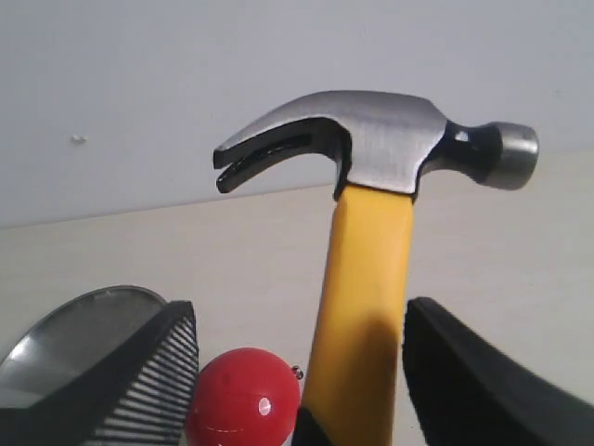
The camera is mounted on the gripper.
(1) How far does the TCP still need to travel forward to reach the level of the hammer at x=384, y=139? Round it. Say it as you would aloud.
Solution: Three centimetres
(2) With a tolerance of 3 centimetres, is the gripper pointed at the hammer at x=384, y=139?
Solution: Nope
